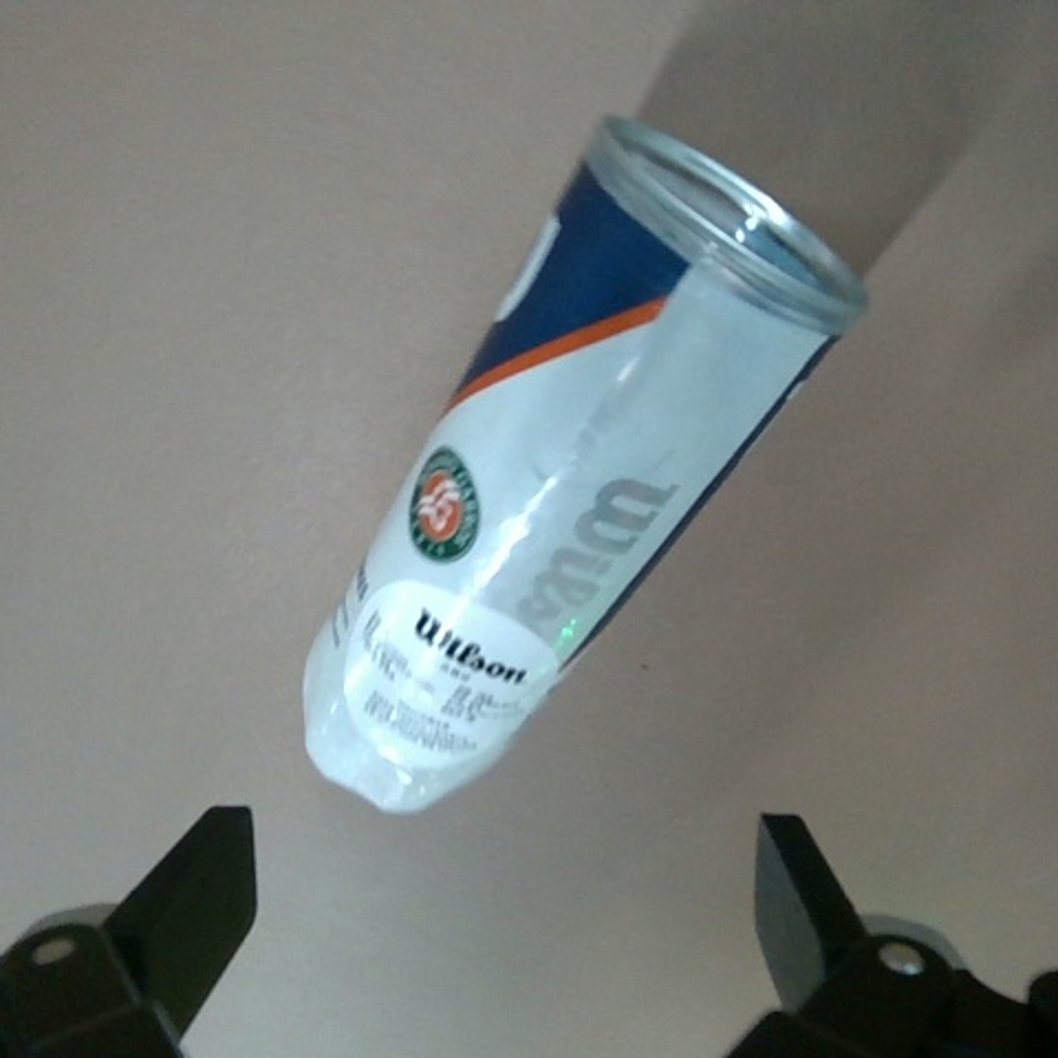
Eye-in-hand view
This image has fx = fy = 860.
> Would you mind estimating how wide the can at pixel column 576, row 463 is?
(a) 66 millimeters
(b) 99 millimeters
a
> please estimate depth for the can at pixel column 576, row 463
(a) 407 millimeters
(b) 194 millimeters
b
